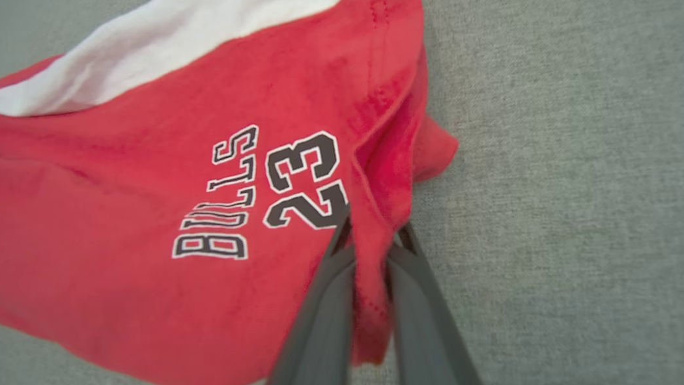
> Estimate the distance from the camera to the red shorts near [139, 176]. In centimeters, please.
17 centimetres.
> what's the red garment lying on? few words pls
A grey fabric surface
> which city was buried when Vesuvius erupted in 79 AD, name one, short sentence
Pompeii was buried by the eruption of Vesuvius.
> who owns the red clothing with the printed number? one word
Unknown
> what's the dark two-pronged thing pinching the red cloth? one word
Gripper
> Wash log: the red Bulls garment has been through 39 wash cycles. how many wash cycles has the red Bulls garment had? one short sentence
It has been through 39 wash cycles.
